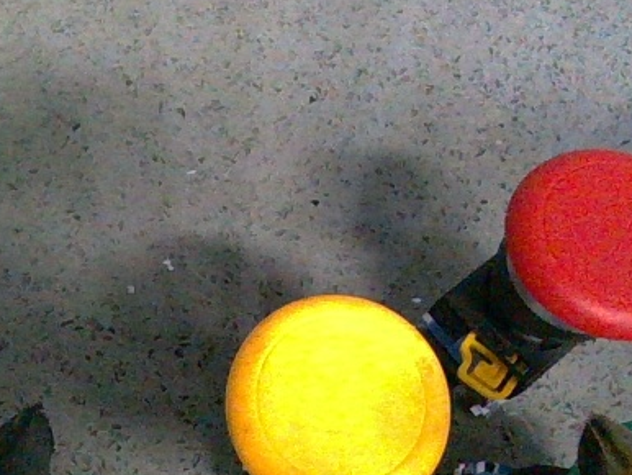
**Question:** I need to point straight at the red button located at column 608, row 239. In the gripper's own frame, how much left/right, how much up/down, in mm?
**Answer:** 54 mm to the right / 20 mm up

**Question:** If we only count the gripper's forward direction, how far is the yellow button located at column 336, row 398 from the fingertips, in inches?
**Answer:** approx. 0.2 in

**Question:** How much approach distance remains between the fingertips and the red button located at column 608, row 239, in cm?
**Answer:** approx. 2.6 cm

